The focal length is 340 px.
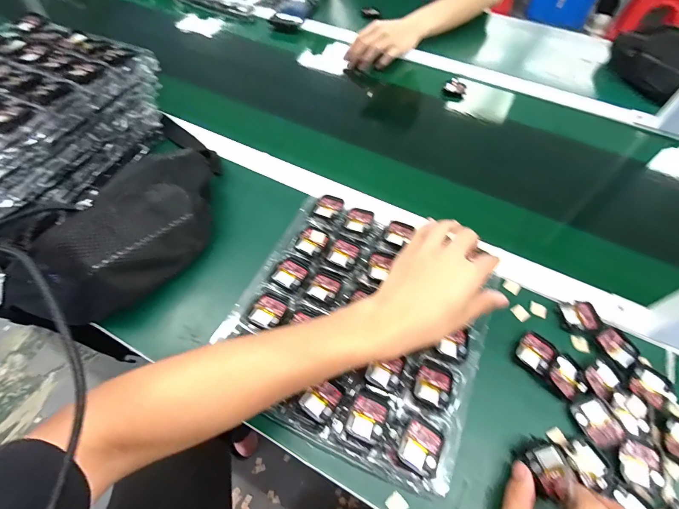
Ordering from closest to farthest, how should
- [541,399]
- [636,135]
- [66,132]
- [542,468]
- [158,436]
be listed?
[158,436]
[542,468]
[541,399]
[66,132]
[636,135]

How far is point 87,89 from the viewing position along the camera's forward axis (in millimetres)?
449

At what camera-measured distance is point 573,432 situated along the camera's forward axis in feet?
1.119

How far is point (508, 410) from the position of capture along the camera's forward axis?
36.4 cm

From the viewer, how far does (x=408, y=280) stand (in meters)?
0.317

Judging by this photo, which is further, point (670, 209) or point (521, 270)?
point (670, 209)

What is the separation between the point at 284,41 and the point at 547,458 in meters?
0.956

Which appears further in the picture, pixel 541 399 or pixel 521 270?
pixel 521 270

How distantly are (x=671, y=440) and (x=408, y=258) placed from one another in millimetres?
319

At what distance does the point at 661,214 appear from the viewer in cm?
70.8

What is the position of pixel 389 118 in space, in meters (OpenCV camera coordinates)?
(0.185, -0.508, 1.276)

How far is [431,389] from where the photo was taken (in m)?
0.346

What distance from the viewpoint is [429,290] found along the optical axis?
1.014 feet

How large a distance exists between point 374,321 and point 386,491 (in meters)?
0.168

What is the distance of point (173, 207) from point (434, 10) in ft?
2.263

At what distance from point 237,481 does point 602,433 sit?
899 millimetres

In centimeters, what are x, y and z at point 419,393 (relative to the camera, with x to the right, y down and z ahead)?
(7.9, 13.8, 33.9)

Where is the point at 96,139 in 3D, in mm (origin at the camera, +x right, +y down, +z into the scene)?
(-339, -160, 477)

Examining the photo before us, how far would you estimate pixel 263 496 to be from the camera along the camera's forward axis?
911mm

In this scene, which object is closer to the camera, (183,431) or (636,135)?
(183,431)

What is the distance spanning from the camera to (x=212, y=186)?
0.503 meters

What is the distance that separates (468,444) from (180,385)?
0.926 feet

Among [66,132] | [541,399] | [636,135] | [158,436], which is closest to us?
[158,436]
